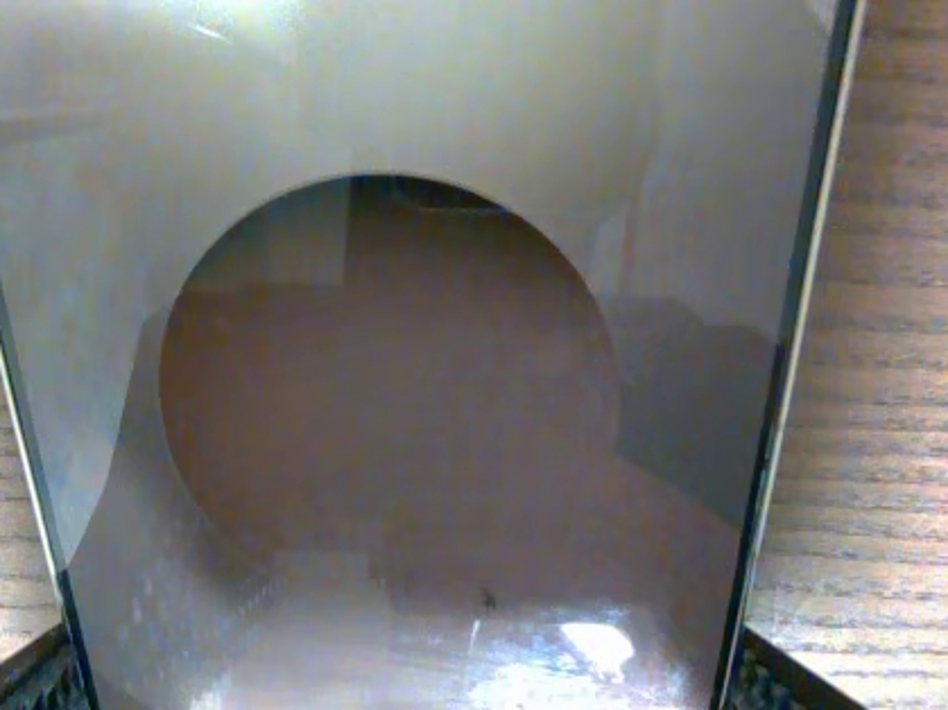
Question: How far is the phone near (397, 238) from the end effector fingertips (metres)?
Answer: 0.056

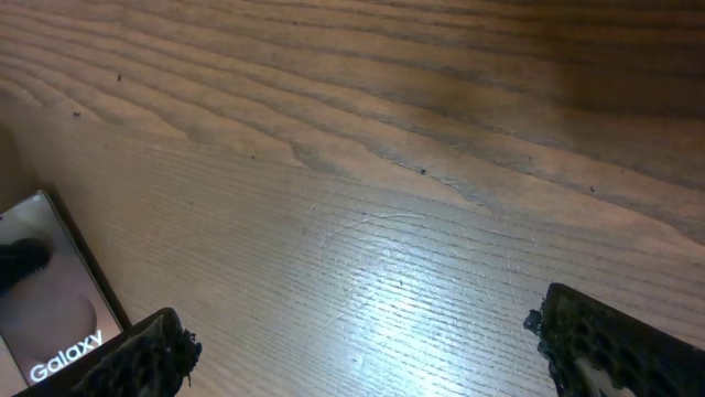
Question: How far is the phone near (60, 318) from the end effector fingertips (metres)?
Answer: 0.310

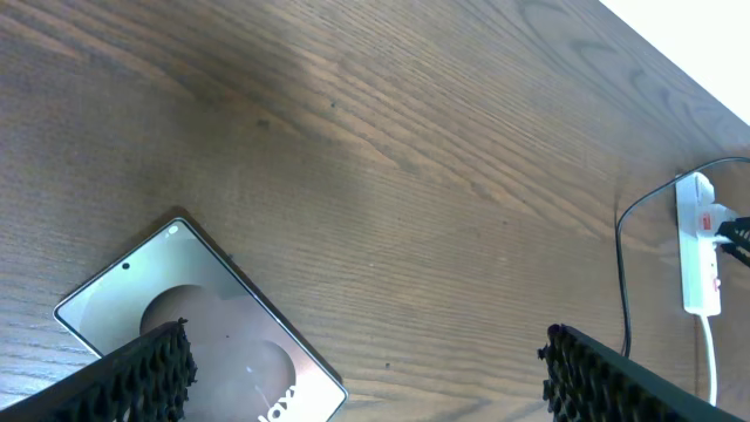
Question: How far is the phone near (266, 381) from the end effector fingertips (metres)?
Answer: 0.182

